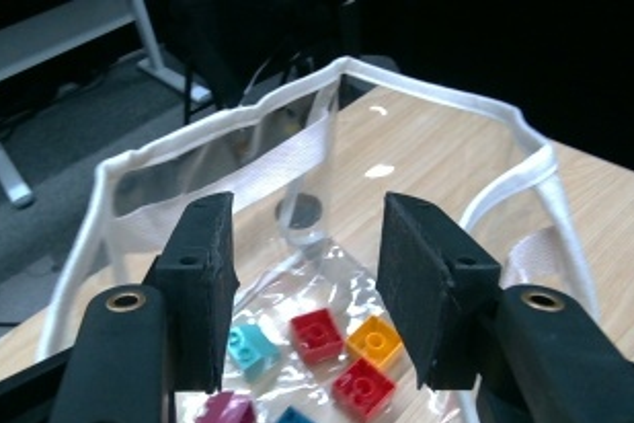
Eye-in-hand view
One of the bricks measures 3 cm across.
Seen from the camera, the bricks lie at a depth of 33 cm.
